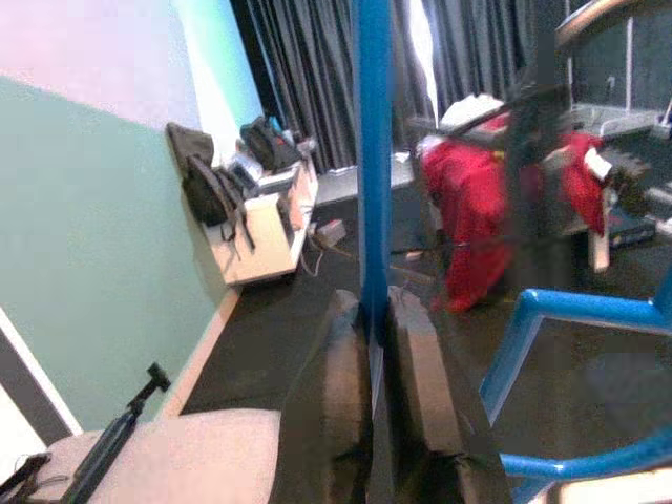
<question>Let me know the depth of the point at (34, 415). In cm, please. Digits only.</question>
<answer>92.1</answer>
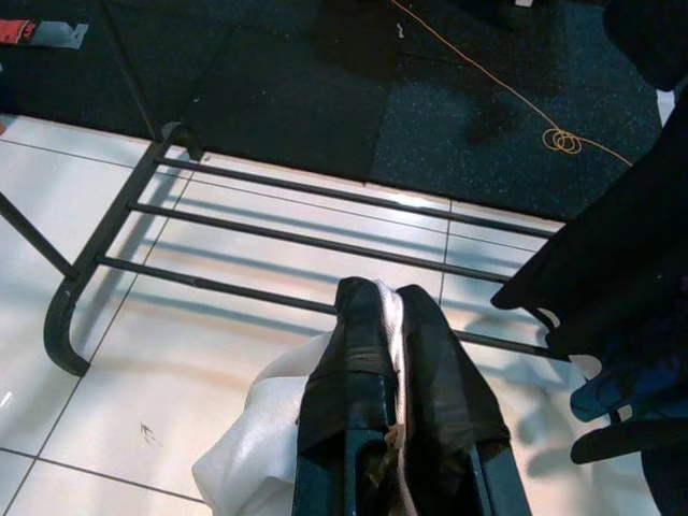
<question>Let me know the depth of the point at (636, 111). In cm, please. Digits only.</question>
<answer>107.4</answer>
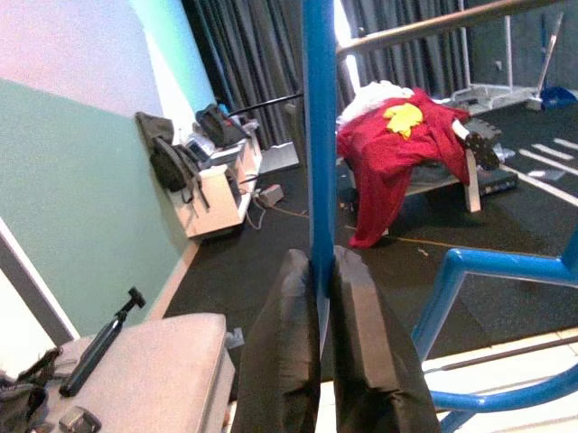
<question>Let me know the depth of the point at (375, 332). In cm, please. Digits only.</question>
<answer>6.5</answer>
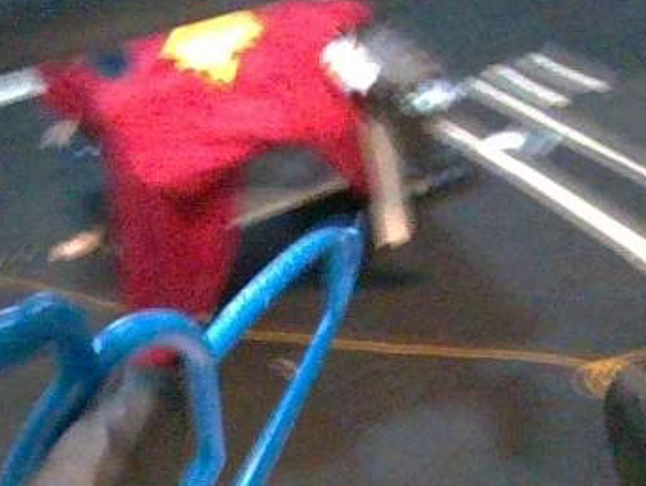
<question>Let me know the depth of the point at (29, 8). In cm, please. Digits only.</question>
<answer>9.4</answer>
